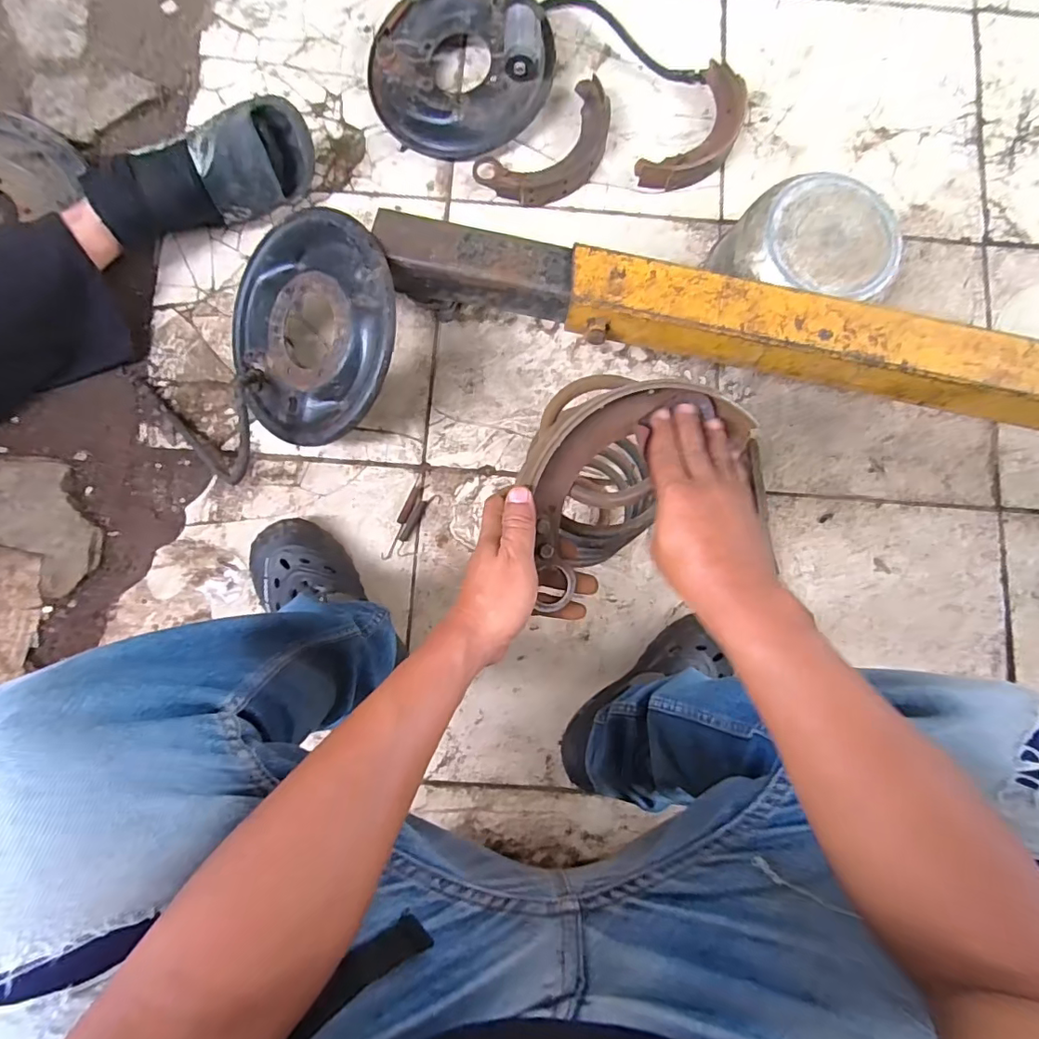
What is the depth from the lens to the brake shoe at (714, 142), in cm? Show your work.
Edge pixels: (732, 69), (645, 188)
Physical span across the view ≈ 21.9 cm
Span in the image = sqrt((732 - 645)^2 + (188 - 69)^2) = 147 px
Focal length ≈ 530 px
Distance = focal length * physical span / span in the image = 530 * 21.9 / 147 = 79.0 cm
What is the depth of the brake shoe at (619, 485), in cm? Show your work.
Edge pixels: (516, 482), (762, 482)
Physical span across the view ≈ 19.2 cm
Span in the image = 762 - 516 = 246 px
Distance = focal length * physical span / span in the image = 530 * 19.2 / 246 = 41.4 cm
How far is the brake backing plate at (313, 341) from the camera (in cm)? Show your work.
Edge pixels: (313, 207), (313, 446)
Physical span across the view ≈ 29.6 cm
Span in the image = 446 - 207 = 239 px
Distance = focal length * physical span / span in the image = 530 * 29.6 / 239 = 65.6 cm
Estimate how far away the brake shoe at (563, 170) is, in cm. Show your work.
Edge pixels: (476, 182), (601, 85)
Physical span across the view ≈ 23.3 cm
Span in the image = sqrt((601 - 476)^2 + (182 - 85)^2) = 158 px
Distance = focal length * physical span / span in the image = 530 * 23.3 / 158 = 78.2 cm
